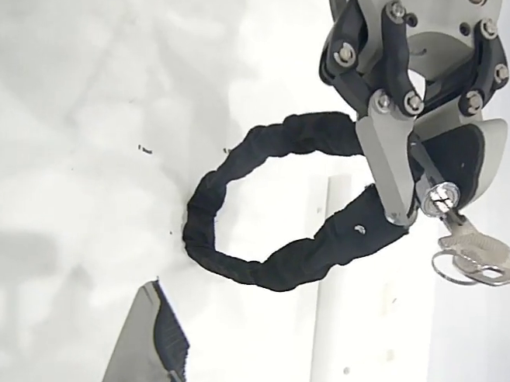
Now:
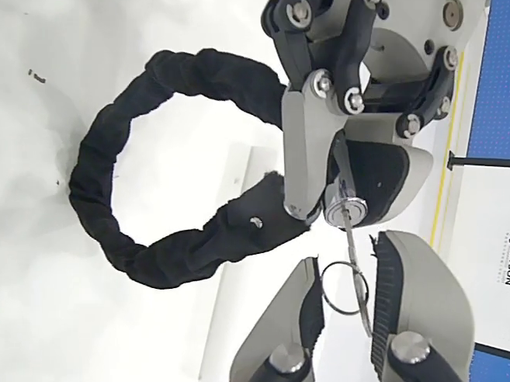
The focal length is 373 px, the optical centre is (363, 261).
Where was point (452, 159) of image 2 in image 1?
out of view
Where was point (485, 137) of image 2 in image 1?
out of view
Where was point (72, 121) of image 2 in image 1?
[179, 186]
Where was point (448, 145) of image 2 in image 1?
out of view
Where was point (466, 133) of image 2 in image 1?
out of view
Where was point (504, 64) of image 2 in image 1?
out of view
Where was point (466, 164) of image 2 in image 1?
out of view
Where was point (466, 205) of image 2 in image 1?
out of view
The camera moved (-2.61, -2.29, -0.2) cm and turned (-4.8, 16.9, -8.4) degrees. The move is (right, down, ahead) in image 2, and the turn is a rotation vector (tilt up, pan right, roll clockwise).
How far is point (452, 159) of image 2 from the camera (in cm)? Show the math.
In image 1: out of view, so can't triangulate
Depth by eye ≈ 336.3 cm
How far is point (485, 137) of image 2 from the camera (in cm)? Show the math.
In image 1: out of view, so can't triangulate
Depth by eye ≈ 338.4 cm
